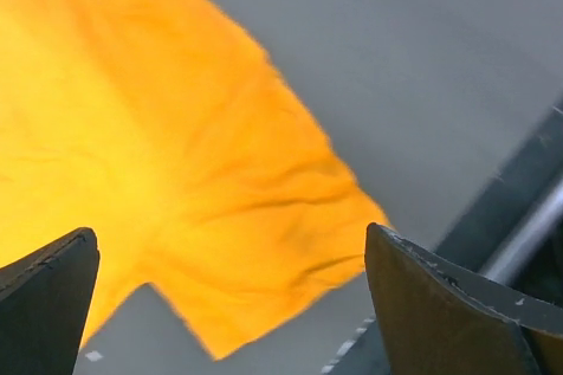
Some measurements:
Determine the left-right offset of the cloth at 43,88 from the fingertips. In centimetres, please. 15.3 centimeters to the left.
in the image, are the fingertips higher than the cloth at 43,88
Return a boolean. False.
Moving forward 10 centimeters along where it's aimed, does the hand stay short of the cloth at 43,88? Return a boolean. True
